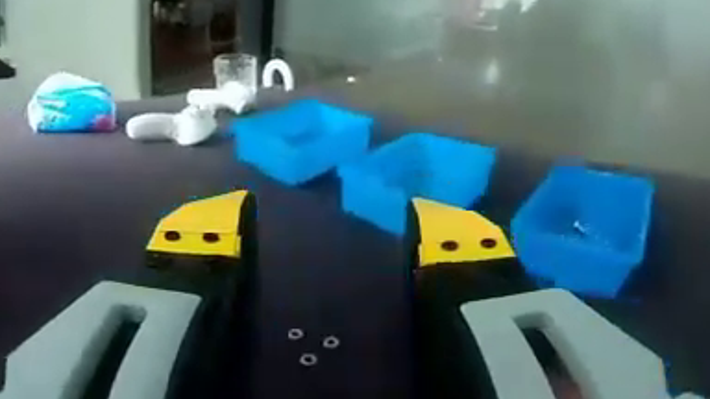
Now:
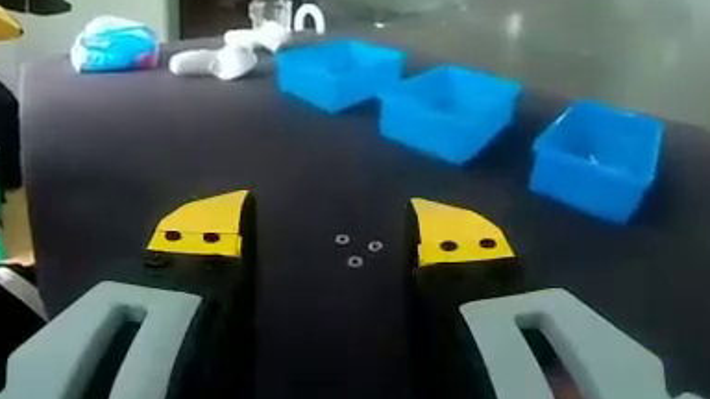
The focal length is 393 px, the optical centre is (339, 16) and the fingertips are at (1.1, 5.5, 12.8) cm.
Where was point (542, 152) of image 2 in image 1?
[522, 233]
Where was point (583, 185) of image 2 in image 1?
[567, 264]
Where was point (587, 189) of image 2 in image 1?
[571, 268]
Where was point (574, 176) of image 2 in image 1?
[557, 255]
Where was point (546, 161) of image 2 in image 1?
[526, 243]
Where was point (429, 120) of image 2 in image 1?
[396, 200]
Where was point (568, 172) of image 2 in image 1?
[551, 251]
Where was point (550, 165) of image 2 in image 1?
[531, 243]
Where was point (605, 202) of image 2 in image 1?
[591, 280]
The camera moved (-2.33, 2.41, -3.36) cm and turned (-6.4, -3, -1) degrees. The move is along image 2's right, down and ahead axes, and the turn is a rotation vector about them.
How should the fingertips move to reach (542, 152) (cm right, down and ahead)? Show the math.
In image 1: (522, 233)
Lens distortion: too large to triangulate
Estimated depth ~ 30.2 cm
Right of the camera ~ 18.1 cm
Down from the camera ~ 12.1 cm
From the fingertips = (right, down, depth) - fingertips = (18.1, 12.1, 30.2) - (1.1, 5.5, 12.8) = (17.0, 6.6, 17.4) cm
Is that point where the fingertips would close? no
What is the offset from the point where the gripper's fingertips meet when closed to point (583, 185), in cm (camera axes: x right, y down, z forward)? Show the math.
In image 1: (567, 264)
Lens distortion: too large to triangulate
Estimated depth ~ 26.9 cm
Right of the camera ~ 21.1 cm
Down from the camera ~ 14.7 cm
From the fingertips = (right, down, depth) - fingertips = (21.1, 14.7, 26.9) - (1.1, 5.5, 12.8) = (20.0, 9.2, 14.1) cm
Is that point where the fingertips would close? no
